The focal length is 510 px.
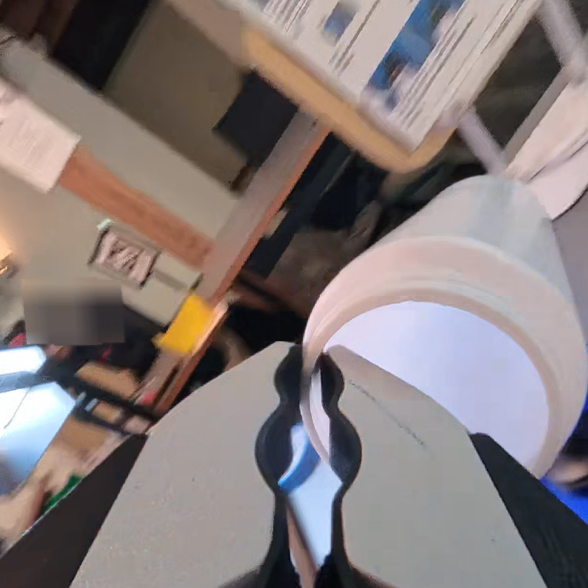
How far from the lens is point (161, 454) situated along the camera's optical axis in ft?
0.287

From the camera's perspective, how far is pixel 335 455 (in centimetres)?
10.1

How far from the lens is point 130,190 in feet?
8.916

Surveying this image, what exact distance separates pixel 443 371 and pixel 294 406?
42 mm

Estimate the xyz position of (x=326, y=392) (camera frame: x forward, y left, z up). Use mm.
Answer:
(120, -8, -25)

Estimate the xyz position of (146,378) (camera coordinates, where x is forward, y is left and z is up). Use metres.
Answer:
(2.341, 0.673, -0.417)

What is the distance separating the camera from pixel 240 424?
0.309 feet

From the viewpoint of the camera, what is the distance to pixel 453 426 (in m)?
0.092

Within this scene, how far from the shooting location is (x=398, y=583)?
6.1cm

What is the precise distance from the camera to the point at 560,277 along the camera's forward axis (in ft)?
0.421

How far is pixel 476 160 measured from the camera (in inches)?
97.90

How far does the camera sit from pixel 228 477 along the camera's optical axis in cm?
8.1

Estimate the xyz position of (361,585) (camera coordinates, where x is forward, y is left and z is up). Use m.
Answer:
(0.062, -0.009, -0.039)
